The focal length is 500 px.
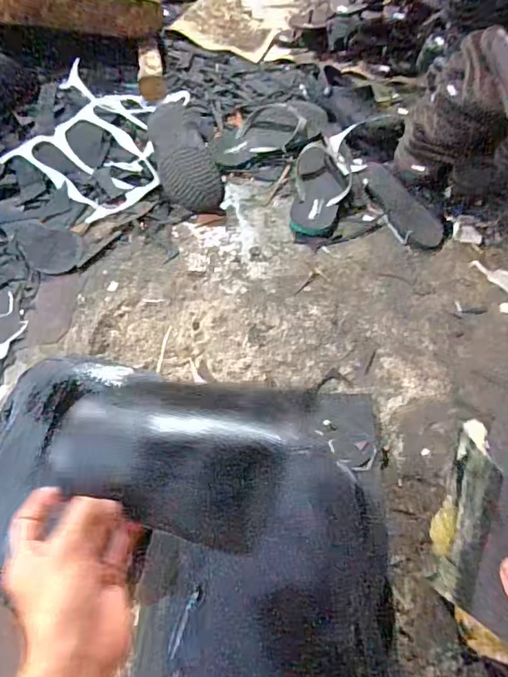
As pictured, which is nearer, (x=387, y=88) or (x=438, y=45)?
(x=438, y=45)

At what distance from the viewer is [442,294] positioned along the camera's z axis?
85.3cm

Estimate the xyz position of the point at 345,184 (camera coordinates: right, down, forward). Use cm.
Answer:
(17.8, -30.2, 96.9)

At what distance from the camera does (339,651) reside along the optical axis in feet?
1.771

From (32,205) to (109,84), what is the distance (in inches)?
13.69

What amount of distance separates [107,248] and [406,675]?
74.7 cm

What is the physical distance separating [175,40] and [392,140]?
61.7 centimetres

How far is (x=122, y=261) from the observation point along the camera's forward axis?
0.854 metres

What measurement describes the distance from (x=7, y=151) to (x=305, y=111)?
1.985 ft

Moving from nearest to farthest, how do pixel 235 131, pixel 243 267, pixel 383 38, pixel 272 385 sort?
1. pixel 272 385
2. pixel 243 267
3. pixel 235 131
4. pixel 383 38

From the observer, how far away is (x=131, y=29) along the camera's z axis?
1.123 metres

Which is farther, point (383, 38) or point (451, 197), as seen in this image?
point (383, 38)

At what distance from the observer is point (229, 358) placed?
0.769 metres

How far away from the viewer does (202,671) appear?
1.655 feet

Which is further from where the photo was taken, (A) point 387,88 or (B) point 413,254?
(A) point 387,88

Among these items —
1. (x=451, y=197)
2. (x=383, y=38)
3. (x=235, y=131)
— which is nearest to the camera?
(x=451, y=197)

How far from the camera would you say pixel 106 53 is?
1.094 metres

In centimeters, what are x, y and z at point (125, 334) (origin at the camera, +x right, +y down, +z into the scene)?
(-20.3, -0.7, 78.4)

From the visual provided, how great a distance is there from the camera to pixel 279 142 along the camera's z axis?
3.330 ft

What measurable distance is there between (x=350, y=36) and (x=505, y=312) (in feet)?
2.781

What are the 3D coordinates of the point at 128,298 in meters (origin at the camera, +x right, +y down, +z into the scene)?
(-0.207, -0.066, 0.818)

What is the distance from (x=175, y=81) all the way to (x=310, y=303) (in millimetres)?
686

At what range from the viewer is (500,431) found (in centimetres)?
70.4
